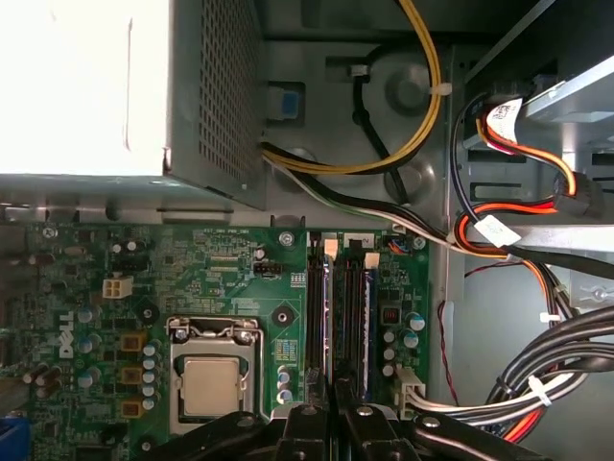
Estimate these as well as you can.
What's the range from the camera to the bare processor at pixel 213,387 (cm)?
21
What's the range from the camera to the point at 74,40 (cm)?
7
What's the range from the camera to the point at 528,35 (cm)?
15
